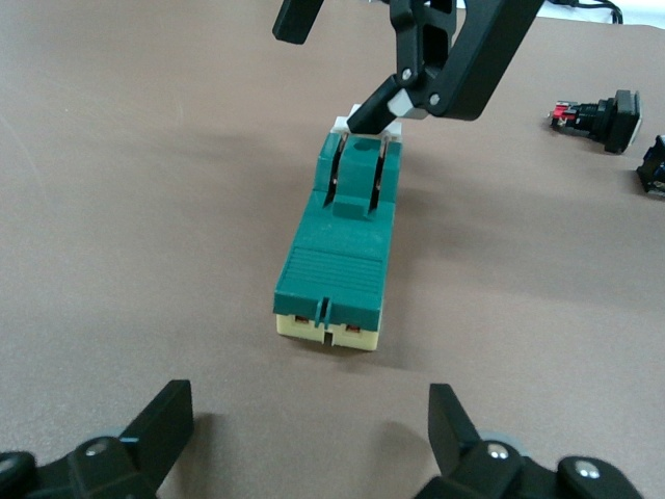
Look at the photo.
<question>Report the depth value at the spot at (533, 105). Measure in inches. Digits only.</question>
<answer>14.9</answer>
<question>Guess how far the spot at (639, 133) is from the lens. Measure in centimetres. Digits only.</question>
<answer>35.1</answer>
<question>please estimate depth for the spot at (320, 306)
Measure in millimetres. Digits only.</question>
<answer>157</answer>
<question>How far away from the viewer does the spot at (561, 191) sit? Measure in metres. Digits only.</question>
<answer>0.277</answer>
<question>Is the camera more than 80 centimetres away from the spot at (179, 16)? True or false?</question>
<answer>false</answer>
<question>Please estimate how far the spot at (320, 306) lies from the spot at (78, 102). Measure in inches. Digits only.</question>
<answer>11.6</answer>
